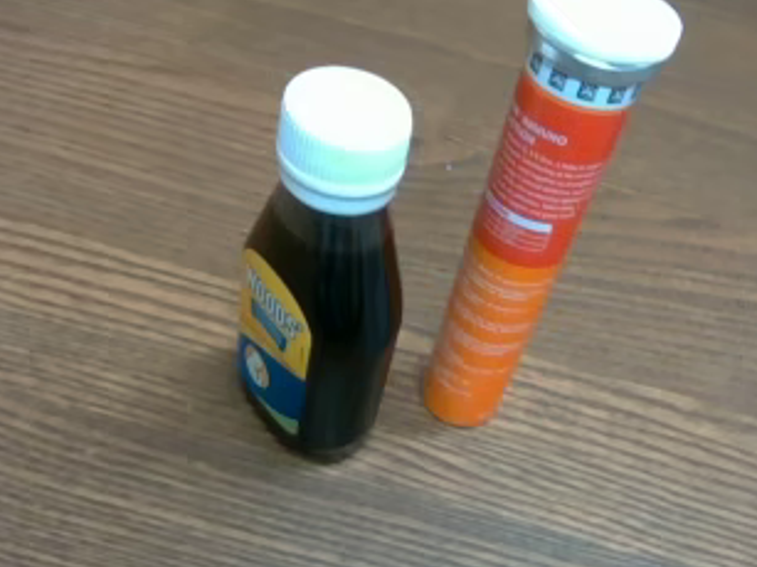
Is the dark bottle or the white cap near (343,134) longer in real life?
The dark bottle.
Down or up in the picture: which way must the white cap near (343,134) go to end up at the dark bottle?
Down.
